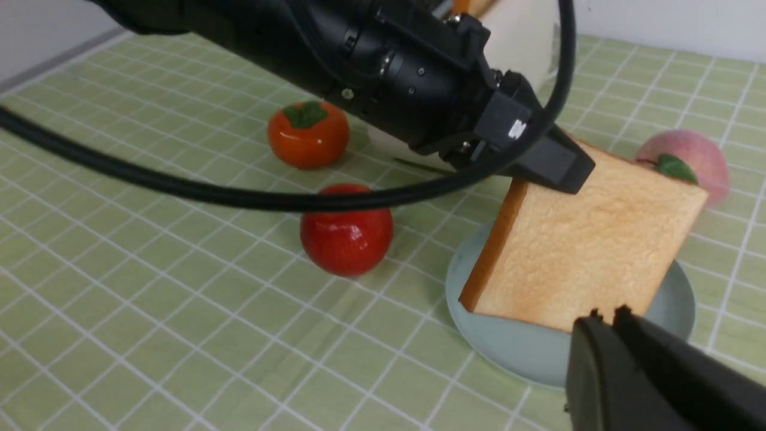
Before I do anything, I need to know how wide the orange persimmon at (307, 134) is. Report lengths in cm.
9
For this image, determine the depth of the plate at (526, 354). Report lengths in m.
0.41
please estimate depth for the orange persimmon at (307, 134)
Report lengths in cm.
57
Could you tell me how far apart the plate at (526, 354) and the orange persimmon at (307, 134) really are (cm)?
32
